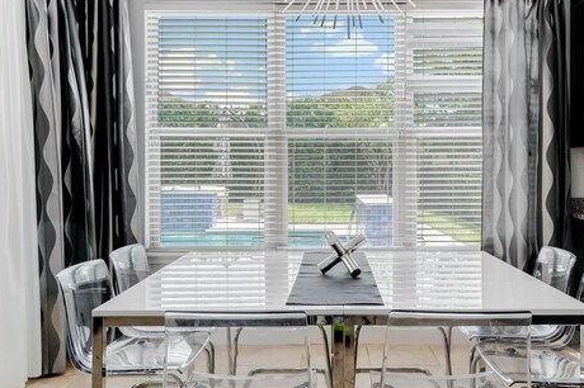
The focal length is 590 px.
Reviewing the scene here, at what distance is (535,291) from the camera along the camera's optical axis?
7.38 feet

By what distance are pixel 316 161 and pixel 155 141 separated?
1.16m

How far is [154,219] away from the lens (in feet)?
14.0

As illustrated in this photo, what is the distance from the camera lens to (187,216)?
425 centimetres

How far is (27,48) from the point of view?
11.2ft

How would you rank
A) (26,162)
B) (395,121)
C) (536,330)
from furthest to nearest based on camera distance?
1. (395,121)
2. (26,162)
3. (536,330)

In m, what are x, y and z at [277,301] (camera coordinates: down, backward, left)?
(0.40, -2.19, 0.05)

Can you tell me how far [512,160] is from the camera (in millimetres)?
3848

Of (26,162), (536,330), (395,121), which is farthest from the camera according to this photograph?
(395,121)

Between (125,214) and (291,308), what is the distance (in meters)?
2.27

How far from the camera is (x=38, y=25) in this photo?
3430mm

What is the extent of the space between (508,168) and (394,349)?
2335 millimetres

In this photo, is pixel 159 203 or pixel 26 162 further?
pixel 159 203

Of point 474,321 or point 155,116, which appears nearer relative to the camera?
point 474,321

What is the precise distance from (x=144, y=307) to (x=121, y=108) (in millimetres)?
2231

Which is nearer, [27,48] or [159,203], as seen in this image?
[27,48]

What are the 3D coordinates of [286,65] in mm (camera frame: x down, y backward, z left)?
(-911, -4130, 39)

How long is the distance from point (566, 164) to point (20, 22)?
3.47 meters

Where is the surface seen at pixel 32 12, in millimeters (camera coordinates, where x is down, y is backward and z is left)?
(-1039, -3408, 1475)

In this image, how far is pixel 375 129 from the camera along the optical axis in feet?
13.5

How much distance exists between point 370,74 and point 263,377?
2.66 m

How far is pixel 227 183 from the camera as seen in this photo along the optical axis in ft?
13.9

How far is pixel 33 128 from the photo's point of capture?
3.44m
